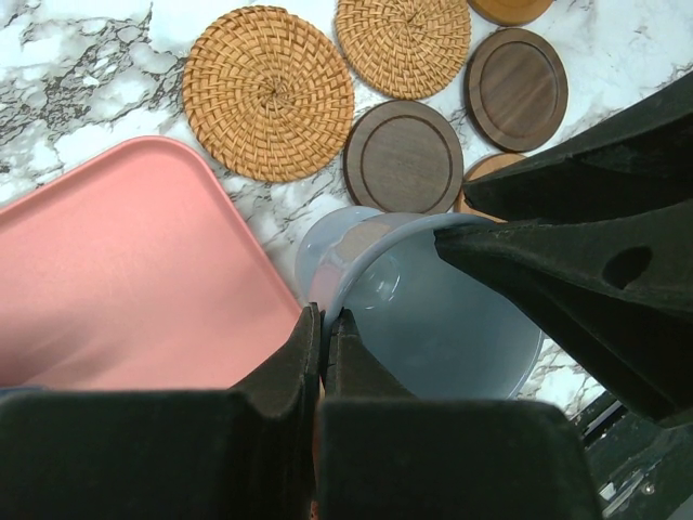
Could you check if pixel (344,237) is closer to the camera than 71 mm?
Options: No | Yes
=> No
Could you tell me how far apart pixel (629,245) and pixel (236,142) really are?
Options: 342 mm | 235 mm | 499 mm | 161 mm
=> 235 mm
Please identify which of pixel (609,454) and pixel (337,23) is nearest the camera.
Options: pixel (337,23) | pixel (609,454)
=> pixel (337,23)
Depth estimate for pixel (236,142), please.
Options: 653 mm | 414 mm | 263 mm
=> 263 mm
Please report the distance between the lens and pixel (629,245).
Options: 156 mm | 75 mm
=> 75 mm
